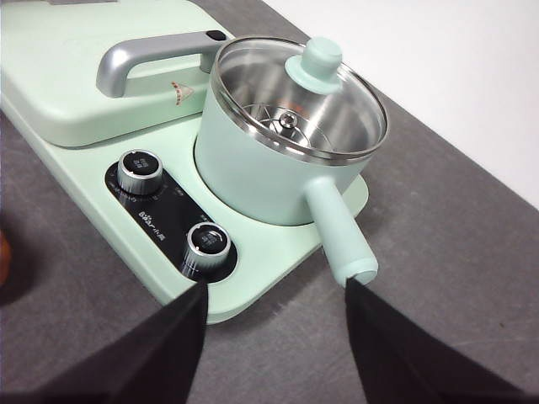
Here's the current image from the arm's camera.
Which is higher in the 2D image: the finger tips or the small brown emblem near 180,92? The small brown emblem near 180,92.
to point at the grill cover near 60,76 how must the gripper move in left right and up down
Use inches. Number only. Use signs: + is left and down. [7.0, -2.1]
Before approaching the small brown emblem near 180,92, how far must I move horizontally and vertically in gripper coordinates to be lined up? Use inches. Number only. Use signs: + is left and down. [3.6, -1.5]
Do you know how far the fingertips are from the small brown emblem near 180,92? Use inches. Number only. 11.3
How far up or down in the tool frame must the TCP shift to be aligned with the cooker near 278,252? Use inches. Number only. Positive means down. 3.3
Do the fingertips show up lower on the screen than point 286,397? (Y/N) N.
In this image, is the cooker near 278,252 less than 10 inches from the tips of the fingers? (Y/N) Y.
